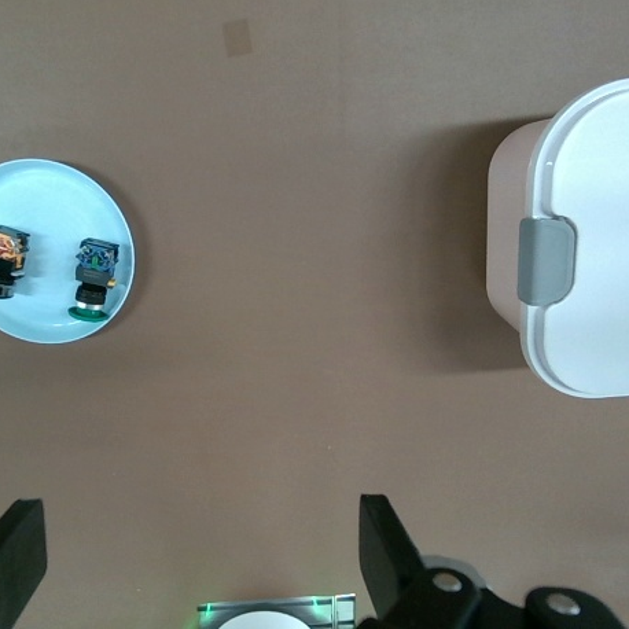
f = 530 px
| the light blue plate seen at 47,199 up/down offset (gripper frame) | 5.3 inches up |
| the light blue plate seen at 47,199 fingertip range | 17.0 inches |
